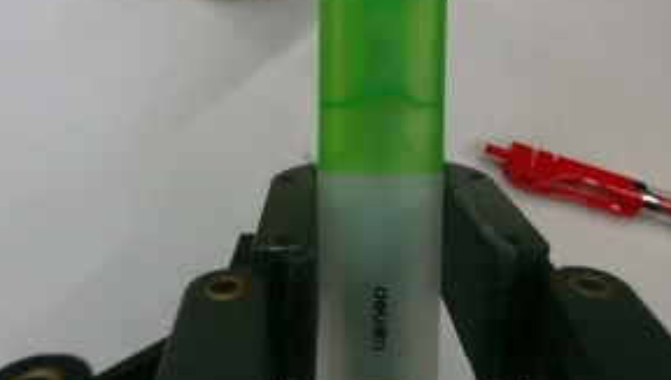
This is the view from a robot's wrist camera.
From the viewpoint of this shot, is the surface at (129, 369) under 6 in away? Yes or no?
Yes.

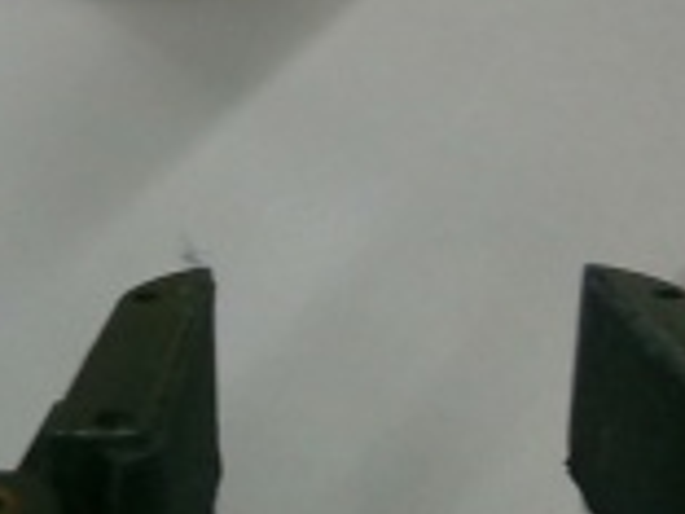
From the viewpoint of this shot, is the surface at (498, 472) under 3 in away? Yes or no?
No.

